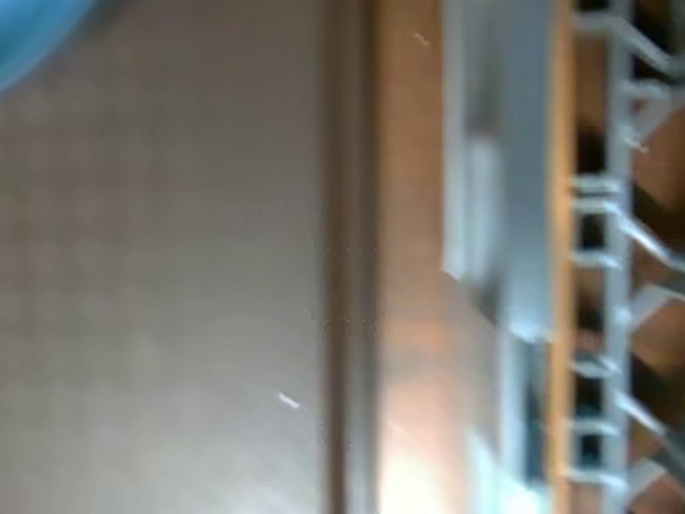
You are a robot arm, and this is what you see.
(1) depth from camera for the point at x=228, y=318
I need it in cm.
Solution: 25.1 centimetres.
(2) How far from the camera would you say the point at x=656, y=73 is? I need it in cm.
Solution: 22.1 centimetres.
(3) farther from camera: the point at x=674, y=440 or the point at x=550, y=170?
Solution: The point at x=674, y=440.
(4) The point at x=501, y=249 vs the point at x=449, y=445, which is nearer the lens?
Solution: The point at x=501, y=249.
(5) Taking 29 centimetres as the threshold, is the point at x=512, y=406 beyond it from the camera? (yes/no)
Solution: No.
